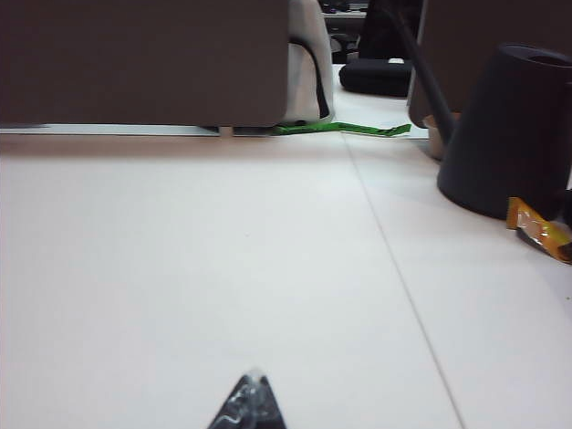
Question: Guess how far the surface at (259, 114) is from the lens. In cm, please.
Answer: 67.0 centimetres or so.

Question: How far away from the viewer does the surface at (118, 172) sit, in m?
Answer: About 0.562 metres.

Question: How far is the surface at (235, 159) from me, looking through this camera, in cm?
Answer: Depth: 61.2 centimetres.

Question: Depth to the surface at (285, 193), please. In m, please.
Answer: Estimated at 0.519 metres.

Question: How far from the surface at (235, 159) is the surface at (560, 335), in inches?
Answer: They're about 17.6 inches apart.

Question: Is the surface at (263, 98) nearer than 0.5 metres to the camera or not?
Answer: No.

